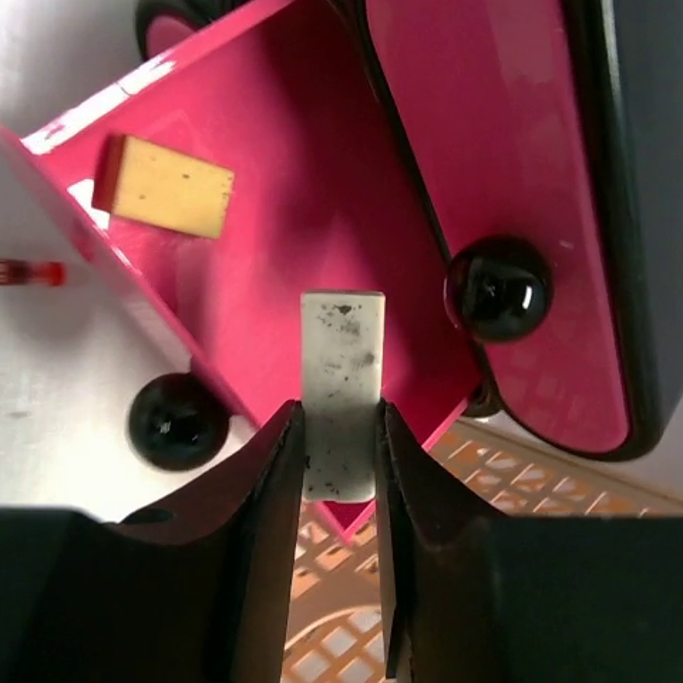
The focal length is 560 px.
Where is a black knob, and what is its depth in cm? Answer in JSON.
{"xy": [497, 281], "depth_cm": 14.8}
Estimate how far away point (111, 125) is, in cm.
14.5
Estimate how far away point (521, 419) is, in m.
0.22
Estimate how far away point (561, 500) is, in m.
0.28
